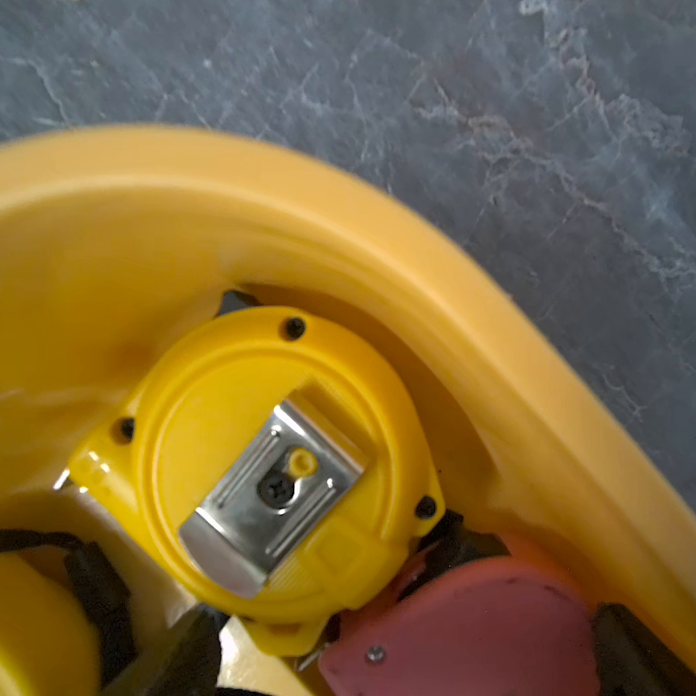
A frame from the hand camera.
[request] how far is the tape measure at (257, 465) off the gripper centerline, left or right? In inches, please.
[reply] Maybe 1.0 inches left.
[request] In the image, to point at the tape measure at (257, 465), up or down for the end effector?
[reply] Go up to aim at the tape measure at (257, 465).
